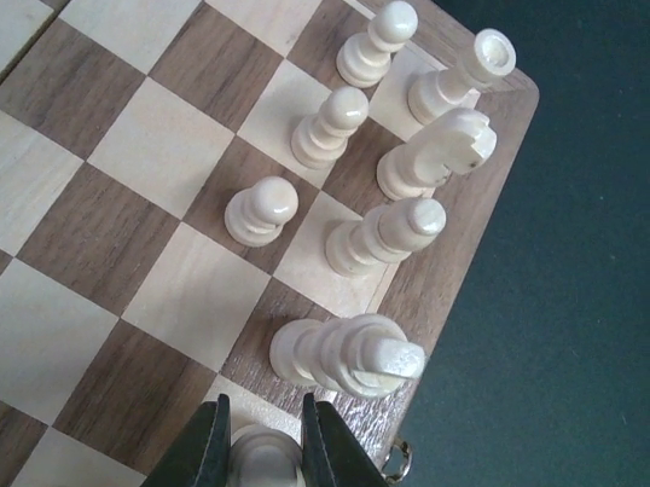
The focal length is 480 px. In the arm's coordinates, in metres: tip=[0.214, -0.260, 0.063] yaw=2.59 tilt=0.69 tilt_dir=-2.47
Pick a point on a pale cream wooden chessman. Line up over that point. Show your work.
Pale cream wooden chessman: pixel (485, 62)
Spot straight below the gripper: (268, 427)
Error right in the picture ≈ 0.061 m
Error up in the picture ≈ 0.092 m
Picture right, in the arm's axes = (cos(yaw), sin(yaw)) = (cos(2.59), sin(2.59)) = (-0.852, 0.524)
Picture up, in the arm's axes = (-sin(yaw), cos(yaw)) = (-0.524, -0.852)
Move = error right × picture right + error up × picture up = 0.061 × (-0.852, 0.524) + 0.092 × (-0.524, -0.852) = (-0.100, -0.046) m
Goal = tip + move = (0.214, -0.260) + (-0.100, -0.046) = (0.114, -0.306) m
Distance to move = √((-0.100)² + (-0.046)²) = 0.110 m
Lined up already (within 0.02 m)? 0.110 ≥ 0.02, so no
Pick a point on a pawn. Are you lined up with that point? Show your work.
Pawn: pixel (318, 143)
Spot straight below the gripper: (268, 427)
Error right in the picture ≈ 0.020 m
Error up in the picture ≈ 0.073 m
Picture right, in the arm's axes = (cos(yaw), sin(yaw)) = (cos(2.59), sin(2.59)) = (-0.852, 0.524)
Picture up, in the arm's axes = (-sin(yaw), cos(yaw)) = (-0.524, -0.852)
Move = error right × picture right + error up × picture up = 0.020 × (-0.852, 0.524) + 0.073 × (-0.524, -0.852) = (-0.055, -0.052) m
Goal = tip + move = (0.214, -0.260) + (-0.055, -0.052) = (0.159, -0.312) m
Distance to move = √((-0.055)² + (-0.052)²) = 0.076 m
Lined up (within 0.02 m)? 0.076 ≥ 0.02, so no
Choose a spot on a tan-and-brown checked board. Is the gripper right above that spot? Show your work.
Tan-and-brown checked board: pixel (68, 294)
Spot straight below the gripper: (268, 427)
Error right in the picture ≈ -0.044 m
Error up in the picture ≈ 0.029 m
Picture right, in the arm's axes = (cos(yaw), sin(yaw)) = (cos(2.59), sin(2.59)) = (-0.852, 0.524)
Picture up, in the arm's axes = (-sin(yaw), cos(yaw)) = (-0.524, -0.852)
Move = error right × picture right + error up × picture up = -0.044 × (-0.852, 0.524) + 0.029 × (-0.524, -0.852) = (0.022, -0.048) m
Goal = tip + move = (0.214, -0.260) + (0.022, -0.048) = (0.236, -0.308) m
Distance to move = √(0.022² + (-0.048)²) = 0.053 m
Lined up (within 0.02 m)? 0.053 ≥ 0.02, so no
